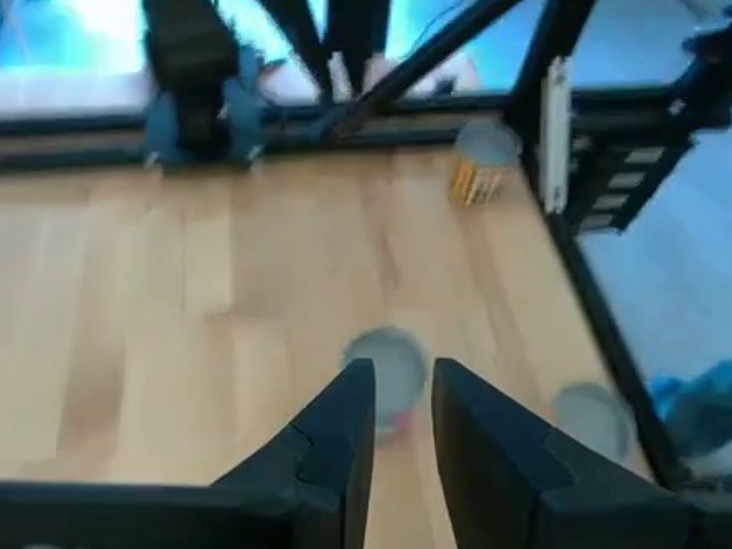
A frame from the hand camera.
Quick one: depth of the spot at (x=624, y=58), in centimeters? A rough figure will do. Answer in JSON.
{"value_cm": 228}
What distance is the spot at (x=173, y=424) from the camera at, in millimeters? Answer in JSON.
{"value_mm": 424}
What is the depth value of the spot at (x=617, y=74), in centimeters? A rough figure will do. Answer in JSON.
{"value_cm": 220}
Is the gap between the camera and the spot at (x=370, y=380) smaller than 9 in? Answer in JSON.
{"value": true}
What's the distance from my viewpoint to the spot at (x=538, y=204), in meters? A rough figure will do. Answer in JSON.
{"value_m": 0.60}
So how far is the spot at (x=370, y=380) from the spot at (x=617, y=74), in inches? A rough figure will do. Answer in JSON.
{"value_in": 98}
